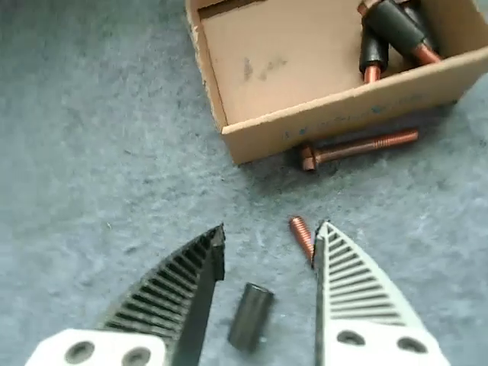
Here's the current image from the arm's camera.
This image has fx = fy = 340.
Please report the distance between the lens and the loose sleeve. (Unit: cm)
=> 18.9 centimeters.
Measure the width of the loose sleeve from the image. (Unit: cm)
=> 1.7 centimeters.
